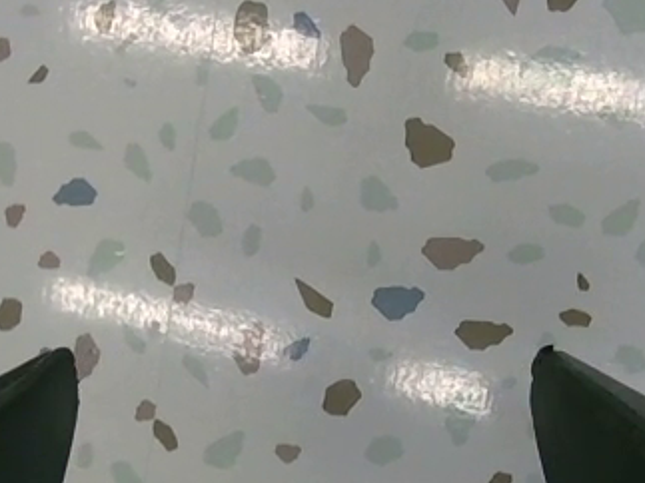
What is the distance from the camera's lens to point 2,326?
1.069 ft

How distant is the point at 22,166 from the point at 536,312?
208 millimetres

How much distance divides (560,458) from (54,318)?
9.42 inches

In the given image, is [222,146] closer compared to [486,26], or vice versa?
[486,26]

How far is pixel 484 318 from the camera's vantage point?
0.901ft

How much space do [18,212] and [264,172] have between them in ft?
0.353

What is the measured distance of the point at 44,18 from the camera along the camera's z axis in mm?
311

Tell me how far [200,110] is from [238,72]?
0.067 feet

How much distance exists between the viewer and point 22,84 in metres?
0.315

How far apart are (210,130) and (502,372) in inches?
5.43

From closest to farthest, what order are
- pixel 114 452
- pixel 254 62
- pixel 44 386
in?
pixel 44 386 < pixel 254 62 < pixel 114 452

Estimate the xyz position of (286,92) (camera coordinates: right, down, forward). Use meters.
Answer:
(-0.013, -0.054, 0.287)

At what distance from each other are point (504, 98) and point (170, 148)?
0.407 ft

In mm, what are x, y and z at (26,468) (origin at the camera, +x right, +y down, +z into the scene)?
(-46, 35, 120)

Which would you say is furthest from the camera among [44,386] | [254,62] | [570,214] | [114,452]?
[114,452]

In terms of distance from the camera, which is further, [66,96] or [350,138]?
[66,96]

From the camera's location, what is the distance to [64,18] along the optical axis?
308 millimetres

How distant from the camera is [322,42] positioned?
283 mm

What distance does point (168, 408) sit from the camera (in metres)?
0.309

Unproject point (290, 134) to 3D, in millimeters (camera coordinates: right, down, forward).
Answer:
(-12, -39, 288)

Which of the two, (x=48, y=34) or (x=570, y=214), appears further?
(x=48, y=34)

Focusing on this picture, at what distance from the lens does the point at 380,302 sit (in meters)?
0.284

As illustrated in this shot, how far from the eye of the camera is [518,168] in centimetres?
26.8
